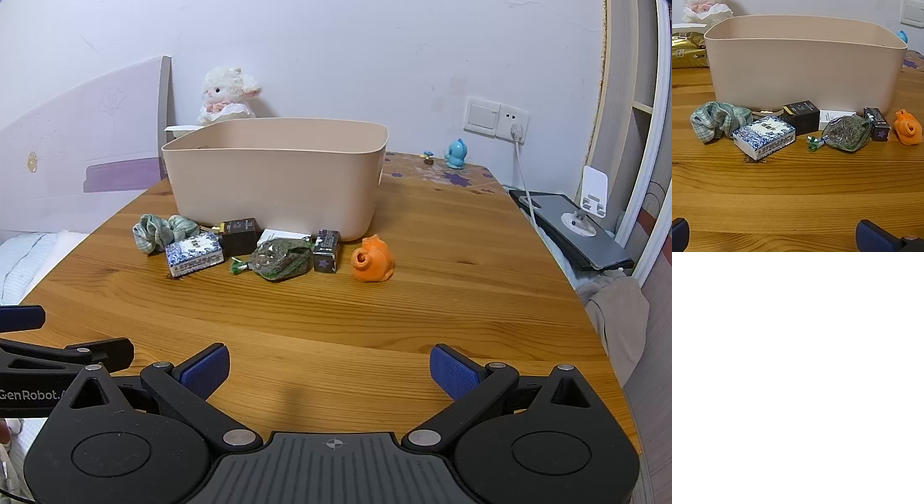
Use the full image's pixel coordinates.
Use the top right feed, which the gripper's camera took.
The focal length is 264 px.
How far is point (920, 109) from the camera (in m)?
0.419
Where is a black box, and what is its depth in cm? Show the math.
Location: (801, 115)
Opposite edges: (785, 121), (819, 114)
Size in the image = sqrt((819 - 785)^2 + (121 - 114)^2) = 35 px
Physical size: about 4.6 cm
Depth = focal length * physical size / size in the image = 264 * 4.6 / 35 = 34.7 cm
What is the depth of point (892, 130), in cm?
36.3
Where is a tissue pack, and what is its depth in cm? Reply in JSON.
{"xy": [764, 137], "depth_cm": 31.0}
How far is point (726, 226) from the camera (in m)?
0.241
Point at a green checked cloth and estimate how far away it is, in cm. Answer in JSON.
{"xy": [716, 121], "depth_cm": 31.4}
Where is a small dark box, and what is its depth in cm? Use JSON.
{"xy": [877, 124], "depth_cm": 33.1}
